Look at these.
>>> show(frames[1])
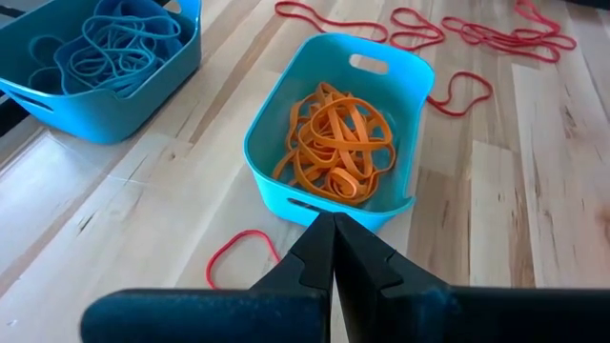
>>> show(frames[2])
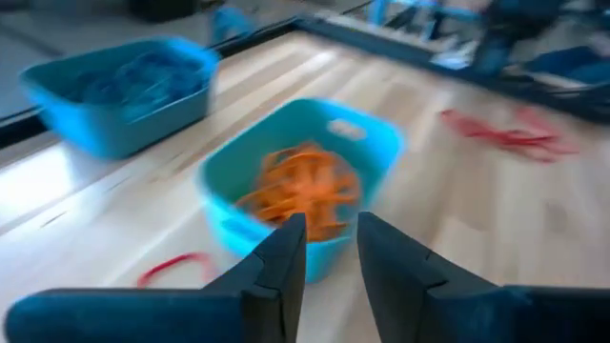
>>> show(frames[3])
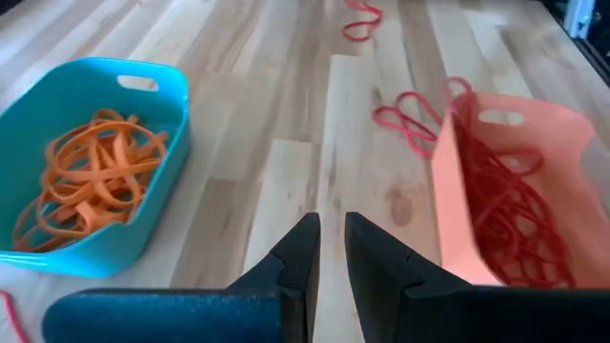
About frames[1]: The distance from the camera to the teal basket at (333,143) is 0.223 meters.
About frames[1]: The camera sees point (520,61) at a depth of 0.354 meters.
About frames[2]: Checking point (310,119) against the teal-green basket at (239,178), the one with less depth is the teal-green basket at (239,178).
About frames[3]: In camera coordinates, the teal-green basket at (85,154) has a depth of 0.221 meters.
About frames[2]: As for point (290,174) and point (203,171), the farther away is point (290,174).
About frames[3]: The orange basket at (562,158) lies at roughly 0.231 meters from the camera.
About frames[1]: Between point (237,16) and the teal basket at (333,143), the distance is 0.236 meters.
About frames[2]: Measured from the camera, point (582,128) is 0.449 meters away.
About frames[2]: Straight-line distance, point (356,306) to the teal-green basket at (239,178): 0.125 meters.
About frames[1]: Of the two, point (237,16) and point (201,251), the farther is point (237,16).
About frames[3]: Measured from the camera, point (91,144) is 0.221 meters away.
